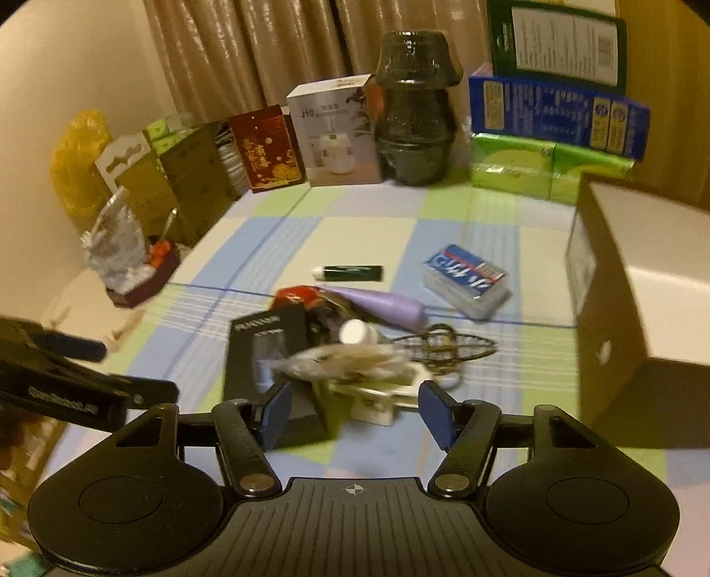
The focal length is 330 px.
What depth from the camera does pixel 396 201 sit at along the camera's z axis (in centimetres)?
48.3

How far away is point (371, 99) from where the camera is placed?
43.3 centimetres

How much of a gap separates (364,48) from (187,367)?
1.364m

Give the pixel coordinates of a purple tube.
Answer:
[382, 304]

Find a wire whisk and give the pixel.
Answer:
(448, 349)

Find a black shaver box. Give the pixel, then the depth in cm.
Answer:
(266,355), 26.6 cm

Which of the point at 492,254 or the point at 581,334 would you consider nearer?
the point at 581,334

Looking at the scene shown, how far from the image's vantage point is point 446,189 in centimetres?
48.7

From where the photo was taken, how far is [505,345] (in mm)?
283

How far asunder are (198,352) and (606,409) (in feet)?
1.272

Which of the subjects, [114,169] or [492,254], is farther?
[114,169]

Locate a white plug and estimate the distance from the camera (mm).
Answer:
[382, 395], 240 mm

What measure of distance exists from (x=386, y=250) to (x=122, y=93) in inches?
67.82

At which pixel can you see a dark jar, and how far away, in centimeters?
[415,116], 41.7 centimeters

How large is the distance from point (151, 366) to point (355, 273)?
26.8 cm

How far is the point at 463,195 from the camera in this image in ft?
1.533

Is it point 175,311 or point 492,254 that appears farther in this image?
point 175,311

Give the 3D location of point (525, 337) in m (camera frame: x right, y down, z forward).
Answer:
(0.166, 0.027, 0.284)

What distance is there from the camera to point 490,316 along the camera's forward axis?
12.21 inches

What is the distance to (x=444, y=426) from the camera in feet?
0.306

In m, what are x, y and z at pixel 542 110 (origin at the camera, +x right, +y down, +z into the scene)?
(0.262, -0.270, 0.341)

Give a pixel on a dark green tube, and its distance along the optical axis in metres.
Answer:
[351,273], 0.377 metres

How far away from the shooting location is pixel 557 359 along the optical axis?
259 mm
